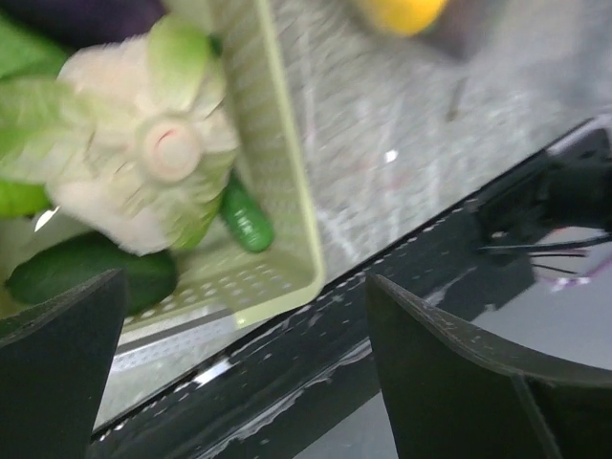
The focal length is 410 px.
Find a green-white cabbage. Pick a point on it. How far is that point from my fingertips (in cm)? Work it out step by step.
Where the fingertips would meet: at (244, 280), depth ≈ 14.9 cm
Green-white cabbage: at (118, 133), depth ≈ 20.7 cm
Ahead = object depth - fingertip depth = 20.7 - 14.9 = 5.8 cm
Right of the fingertips ≈ -6.6 cm
Down from the fingertips ≈ -6.7 cm
Distance = sqrt(ahead^2 + right^2 + down^2) = sqrt(5.8^2 + (-6.6)^2 + (-6.7)^2) = 11.0 cm
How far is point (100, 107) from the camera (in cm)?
20.6
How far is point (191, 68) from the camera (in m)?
0.222
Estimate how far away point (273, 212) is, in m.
0.298
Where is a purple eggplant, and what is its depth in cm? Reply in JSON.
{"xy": [81, 23], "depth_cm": 23.1}
